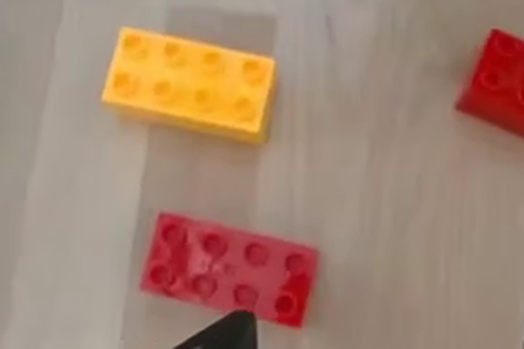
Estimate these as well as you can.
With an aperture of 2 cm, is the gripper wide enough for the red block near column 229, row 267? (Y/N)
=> N
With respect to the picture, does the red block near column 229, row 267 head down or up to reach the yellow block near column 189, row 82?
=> up
